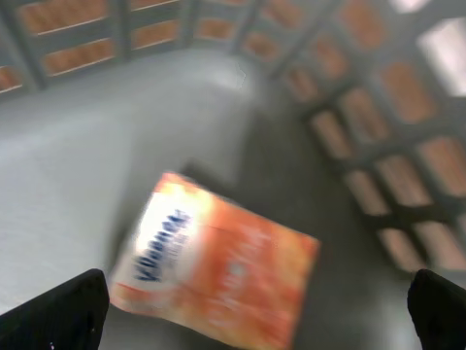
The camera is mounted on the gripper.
Input: left shift needed to align gripper with the packet seen at (213,268)?
A. Yes
B. No
Output: A.
Input: Let me know the depth of the packet seen at (213,268).
A. 0.060 m
B. 0.041 m
C. 0.126 m
D. 0.087 m
Output: C.
